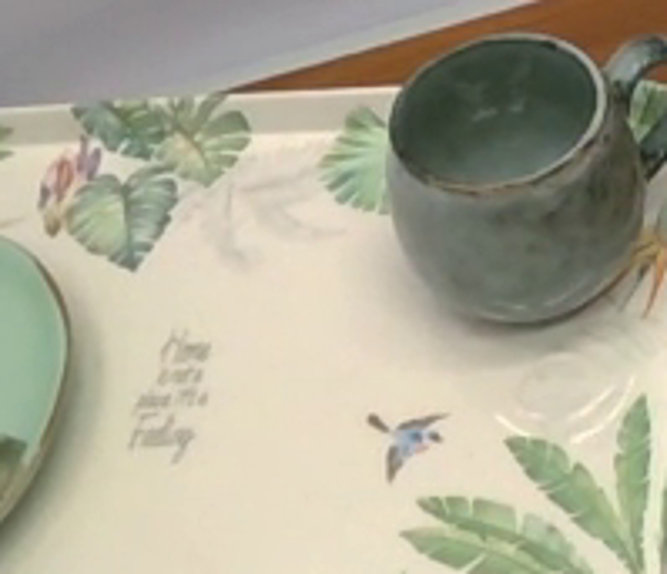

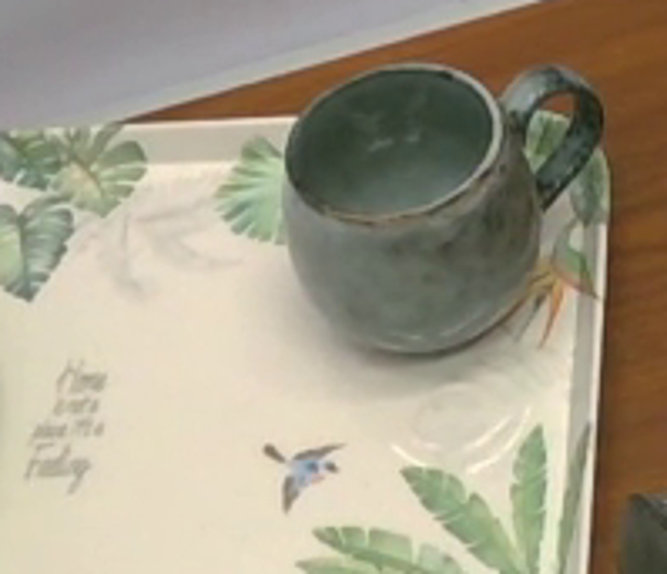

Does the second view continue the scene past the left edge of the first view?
No.

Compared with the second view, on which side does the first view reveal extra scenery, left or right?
Left.

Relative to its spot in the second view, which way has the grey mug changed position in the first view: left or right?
Right.

